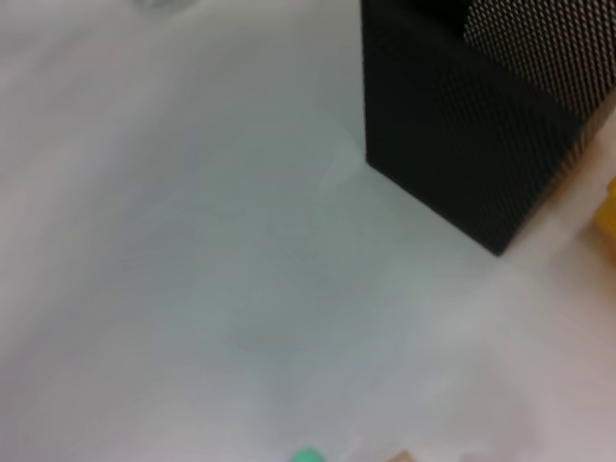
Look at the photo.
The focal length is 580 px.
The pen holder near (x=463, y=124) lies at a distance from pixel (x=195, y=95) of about 148 mm.
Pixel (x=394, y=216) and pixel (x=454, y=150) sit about 60 mm from each other.
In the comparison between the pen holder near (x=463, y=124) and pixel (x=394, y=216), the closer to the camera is the pen holder near (x=463, y=124).
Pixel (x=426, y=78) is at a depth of 174 mm.
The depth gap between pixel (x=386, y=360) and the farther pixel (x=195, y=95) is 50 mm.
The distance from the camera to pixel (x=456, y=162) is 203 mm.
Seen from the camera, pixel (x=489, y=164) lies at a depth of 188 mm.
